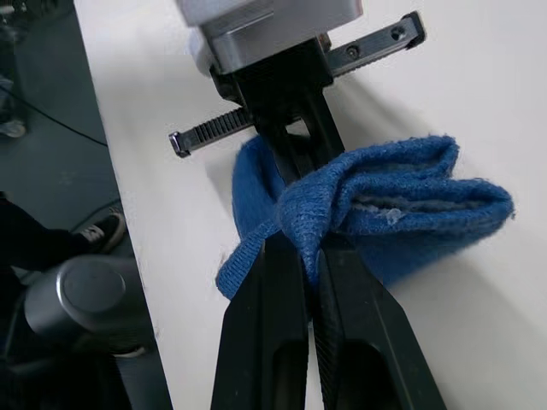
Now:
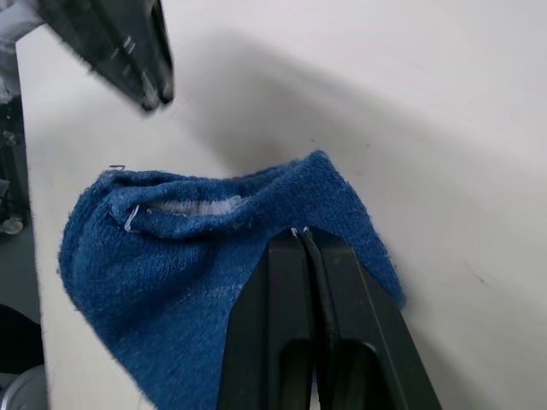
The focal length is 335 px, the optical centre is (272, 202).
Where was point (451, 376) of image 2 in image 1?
[456, 290]
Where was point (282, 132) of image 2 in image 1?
[342, 87]
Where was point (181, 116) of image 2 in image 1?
hidden
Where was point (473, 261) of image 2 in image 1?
hidden
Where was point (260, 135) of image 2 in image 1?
hidden
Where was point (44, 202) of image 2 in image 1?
[114, 115]
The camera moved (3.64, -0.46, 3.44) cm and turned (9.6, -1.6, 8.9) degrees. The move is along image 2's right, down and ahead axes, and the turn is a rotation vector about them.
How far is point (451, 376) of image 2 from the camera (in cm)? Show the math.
In image 1: (456, 290)
Lens distortion: small
With the camera's turn undone = (456, 290) rotated by (-9.6, 1.6, -8.9) degrees = (496, 322)
Shift in y = 322 - 376 = -54 px
Pixels from centre = 322 - 202 = 120 px
Depth = (focal length × move down - pixels from centre × move ahead) / shift = (335 × (-0.46) - 120 × 3.44) / (-54) = (-154.1 - 412.8) / (-54) = -566.9 / (-54) = 10.5 cm
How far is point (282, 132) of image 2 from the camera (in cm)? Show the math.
In image 1: (342, 87)
Lens distortion: small
With the camera's turn undone = (342, 87) rotated by (-9.6, 1.6, -8.9) degrees = (335, 137)
Shift in x = 335 - 282 = 53 px
Pixels from centre = 335 - 272 = 63 px
Depth = (focal length × move right - pixels from centre × move ahead) / shift = (335 × 3.64 - 63 × 3.44) / 53 = (1219.4 - 216.72) / 53 = 1002.68 / 53 = 18.9 cm
